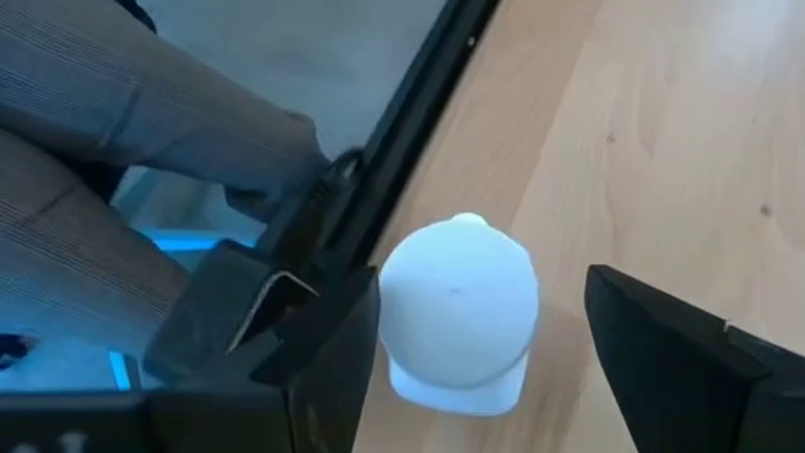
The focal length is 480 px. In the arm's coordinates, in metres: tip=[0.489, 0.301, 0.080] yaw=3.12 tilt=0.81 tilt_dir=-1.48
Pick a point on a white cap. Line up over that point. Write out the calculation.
White cap: at (457, 305)
Going straight down, the gripper lands at: (493, 291)
Gap right in the image ≈ -0.009 m
Gap up in the image ≈ -0.003 m
Image right, in the arm's axes = (cos(yaw), sin(yaw)) = (cos(3.12), sin(3.12)) = (-1.000, 0.022)
Image up, in the arm's axes = (-sin(yaw), cos(yaw)) = (-0.022, -1.000)
Move = gap right · image right + gap up · image up = -0.009 · (-1.000, 0.022) + (-0.003) · (-0.022, -1.000) = (0.009, 0.003) m
Target = tip + move = (0.489, 0.301) + (0.009, 0.003) = (0.498, 0.304) m
Length of the move = √(0.009² + 0.003²) = 0.009 m
Lined up already (within 0.02 m)? 0.009 < 0.02, so yes
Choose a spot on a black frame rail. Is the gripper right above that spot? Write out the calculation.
Black frame rail: at (422, 111)
Going straight down, the gripper lands at: (493, 291)
Gap right in the image ≈ -0.032 m
Gap up in the image ≈ 0.113 m
Image right, in the arm's axes = (cos(yaw), sin(yaw)) = (cos(3.12), sin(3.12)) = (-1.000, 0.022)
Image up, in the arm's axes = (-sin(yaw), cos(yaw)) = (-0.022, -1.000)
Move = gap right · image right + gap up · image up = -0.032 · (-1.000, 0.022) + 0.113 · (-0.022, -1.000) = (0.030, -0.114) m
Target = tip + move = (0.489, 0.301) + (0.030, -0.114) = (0.519, 0.187) m
Length of the move = √(0.030² + (-0.114)²) = 0.118 m
Lined up (within 0.02 m)? 0.118 ≥ 0.02, so no
